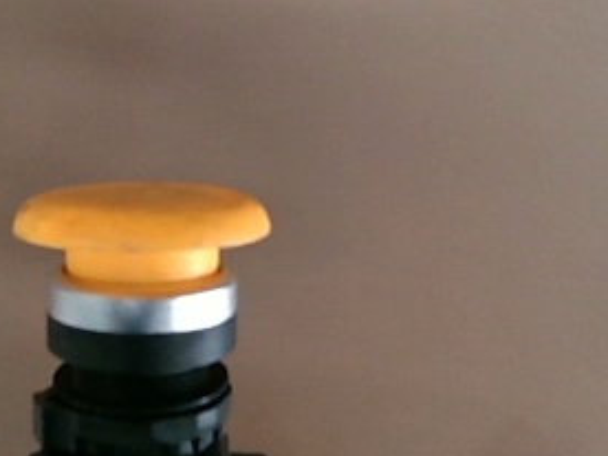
In this image, the depth of the button at pixel (142, 245) is roughly 129 millimetres.
From the spot at (23, 382) to the button at pixel (142, 245) it is 317 millimetres.
Of the pair the spot at (45, 146) and the spot at (536, 263), the one farther out is the spot at (536, 263).
distance from the spot at (536, 263) to the spot at (95, 98) is roughly 233 millimetres
From where the picture was taken, the spot at (404, 432) is about 467 millimetres away.
The spot at (397, 131) lies at roughly 404 millimetres from the camera.
